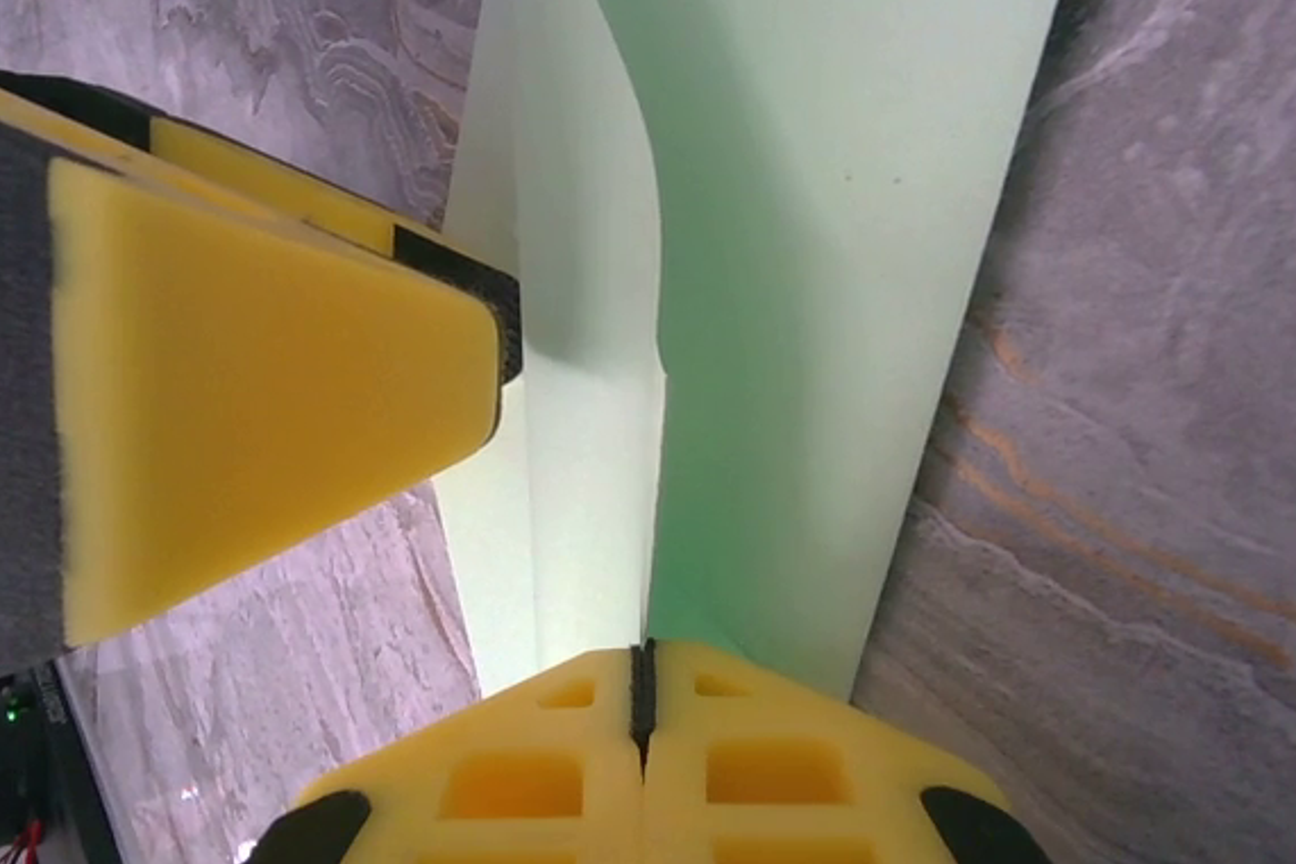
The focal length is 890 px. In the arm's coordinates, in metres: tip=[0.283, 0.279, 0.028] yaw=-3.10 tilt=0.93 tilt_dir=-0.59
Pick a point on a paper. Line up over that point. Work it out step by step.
Paper: at (859, 153)
Going straight down, the gripper lands at: (730, 664)
Error right in the picture ≈ 0.021 m
Error up in the picture ≈ 0.054 m
Picture right, in the arm's axes = (cos(yaw), sin(yaw)) = (cos(-3.10), sin(-3.10)) = (-0.999, -0.042)
Picture up, in the arm's axes = (-sin(yaw), cos(yaw)) = (0.042, -0.999)
Move = error right * picture right + error up * picture up = 0.021 * (-0.999, -0.042) + 0.054 * (0.042, -0.999) = (-0.019, -0.055) m
Goal = tip + move = (0.283, 0.279) + (-0.019, -0.055) = (0.264, 0.224) m
Distance to move = sqrt((-0.019)^2 + (-0.055)^2) = 0.058 m
Lined up already (within 0.02 m)? 0.058 >= 0.02, so no
